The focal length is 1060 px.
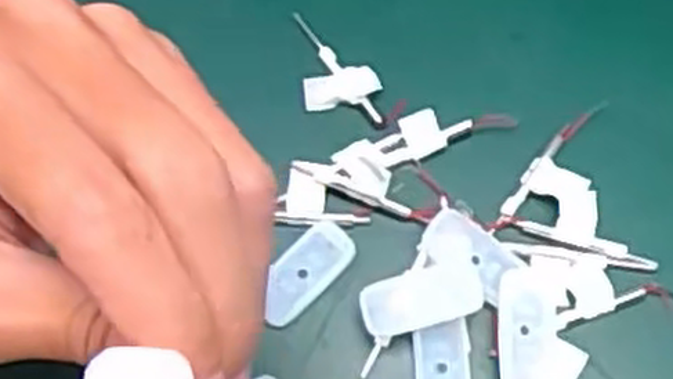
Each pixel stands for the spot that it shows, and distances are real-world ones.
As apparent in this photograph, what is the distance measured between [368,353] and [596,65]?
0.504ft

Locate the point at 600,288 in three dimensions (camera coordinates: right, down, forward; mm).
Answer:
(100, 37, 398)

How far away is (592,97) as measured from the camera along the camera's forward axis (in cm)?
42.8

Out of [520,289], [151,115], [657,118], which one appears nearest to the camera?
[151,115]

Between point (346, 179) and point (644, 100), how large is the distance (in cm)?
12.8

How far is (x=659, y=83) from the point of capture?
43.5 centimetres

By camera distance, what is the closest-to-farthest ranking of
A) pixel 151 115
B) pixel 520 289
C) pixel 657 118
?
pixel 151 115 → pixel 520 289 → pixel 657 118

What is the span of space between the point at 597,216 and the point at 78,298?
0.24 meters

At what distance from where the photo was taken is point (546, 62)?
1.427 ft

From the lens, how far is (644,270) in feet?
1.32

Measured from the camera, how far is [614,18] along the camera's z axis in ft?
1.47

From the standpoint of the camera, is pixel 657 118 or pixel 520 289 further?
pixel 657 118

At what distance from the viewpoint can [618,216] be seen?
40.6 centimetres

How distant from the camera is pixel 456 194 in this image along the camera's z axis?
414 mm

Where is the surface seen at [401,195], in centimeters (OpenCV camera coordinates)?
(2.5, 0.2, 41.2)

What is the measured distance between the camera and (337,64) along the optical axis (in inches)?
16.84

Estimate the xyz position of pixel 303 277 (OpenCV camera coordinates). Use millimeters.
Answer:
(-12, 33, 397)

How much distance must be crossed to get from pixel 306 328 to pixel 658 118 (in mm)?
167

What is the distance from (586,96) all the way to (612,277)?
0.251 ft

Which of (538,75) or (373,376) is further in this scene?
(538,75)

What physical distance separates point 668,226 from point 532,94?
0.244 feet

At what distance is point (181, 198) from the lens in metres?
0.20

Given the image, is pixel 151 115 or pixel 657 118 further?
pixel 657 118
